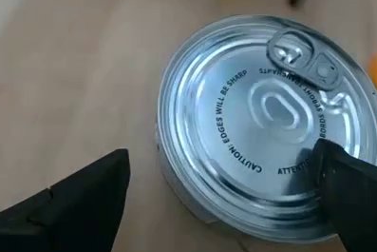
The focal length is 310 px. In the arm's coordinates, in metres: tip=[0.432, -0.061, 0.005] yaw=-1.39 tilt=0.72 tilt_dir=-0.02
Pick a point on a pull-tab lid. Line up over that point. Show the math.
Pull-tab lid: pixel (275, 154)
Going straight down, the gripper lands at: (220, 159)
Offset right in the image ≈ 0.016 m
Offset up in the image ≈ 0.001 m
Image right, in the arm's axes = (cos(yaw), sin(yaw)) = (cos(-1.39), sin(-1.39)) = (0.180, -0.984)
Image up, in the arm's axes = (-sin(yaw), cos(yaw)) = (0.984, 0.180)
Move = offset right × image right + offset up × image up = 0.016 × (0.180, -0.984) + 0.001 × (0.984, 0.180) = (0.004, -0.016) m
New position = tip + move = (0.432, -0.061) + (0.004, -0.016) = (0.436, -0.077) m
Length of the move = √(0.004² + (-0.016)²) = 0.016 m
Lined up before the move (within 0.02 m)? 0.016 < 0.02, so yes
